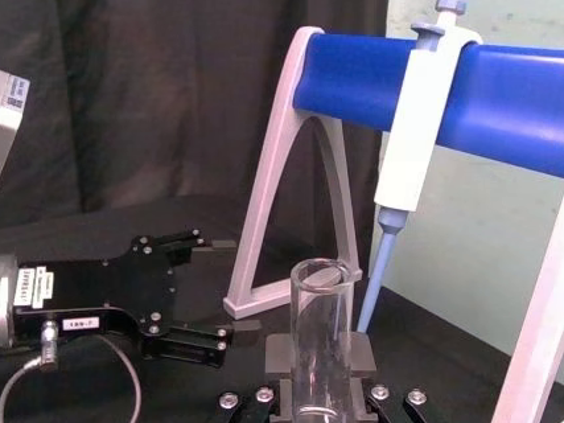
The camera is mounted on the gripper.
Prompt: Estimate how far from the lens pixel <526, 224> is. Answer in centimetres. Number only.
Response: 75

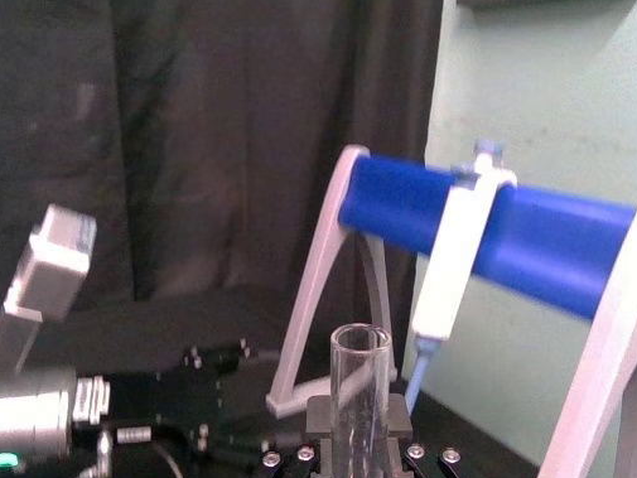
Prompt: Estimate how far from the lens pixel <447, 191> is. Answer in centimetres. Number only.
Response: 38

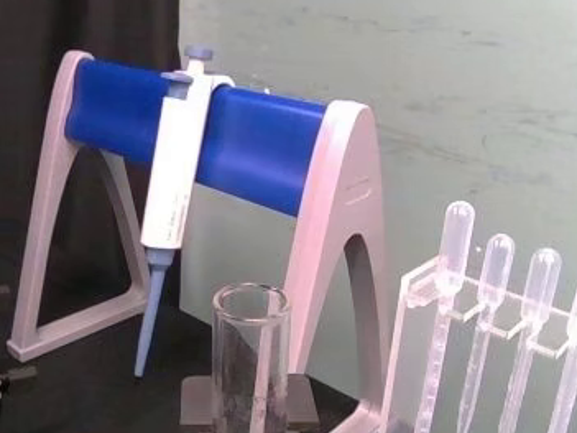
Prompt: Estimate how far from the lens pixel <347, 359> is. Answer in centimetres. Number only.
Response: 95

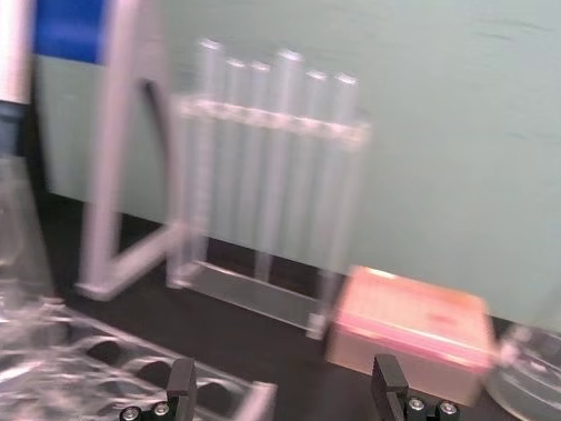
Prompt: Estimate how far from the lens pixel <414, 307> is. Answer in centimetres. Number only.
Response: 36

